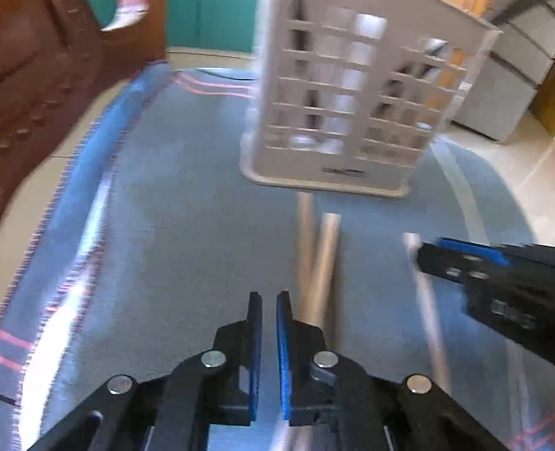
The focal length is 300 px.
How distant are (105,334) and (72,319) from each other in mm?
22

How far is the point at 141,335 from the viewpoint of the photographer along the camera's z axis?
0.446 ft

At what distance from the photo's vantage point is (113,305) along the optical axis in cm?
14.1

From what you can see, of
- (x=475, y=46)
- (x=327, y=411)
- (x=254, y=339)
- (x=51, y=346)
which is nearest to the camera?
(x=327, y=411)

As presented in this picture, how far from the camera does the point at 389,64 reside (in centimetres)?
16.7

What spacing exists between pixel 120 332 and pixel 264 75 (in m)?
0.17

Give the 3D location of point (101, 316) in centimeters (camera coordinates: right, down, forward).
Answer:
(-9.3, 4.8, 13.5)

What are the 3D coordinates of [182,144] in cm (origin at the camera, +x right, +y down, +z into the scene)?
(-7.5, -6.4, 22.5)

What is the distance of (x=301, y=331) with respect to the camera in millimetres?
95

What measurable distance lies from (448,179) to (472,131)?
166.1cm

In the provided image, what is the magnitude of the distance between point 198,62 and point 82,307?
1.40m

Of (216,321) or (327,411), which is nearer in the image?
(327,411)

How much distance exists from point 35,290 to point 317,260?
17.6 centimetres

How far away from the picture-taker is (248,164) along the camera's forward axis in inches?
9.04

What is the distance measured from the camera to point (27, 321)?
0.387 feet

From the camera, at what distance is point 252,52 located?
1.33 metres

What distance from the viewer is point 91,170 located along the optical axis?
186mm

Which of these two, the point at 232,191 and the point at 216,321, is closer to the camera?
the point at 216,321

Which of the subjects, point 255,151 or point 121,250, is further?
point 255,151

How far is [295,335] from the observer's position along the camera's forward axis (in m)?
0.09

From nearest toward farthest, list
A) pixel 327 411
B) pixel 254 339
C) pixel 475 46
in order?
pixel 327 411
pixel 254 339
pixel 475 46

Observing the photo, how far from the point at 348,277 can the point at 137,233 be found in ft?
0.44

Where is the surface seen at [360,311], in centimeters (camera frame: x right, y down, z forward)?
(4.9, 5.0, 16.7)
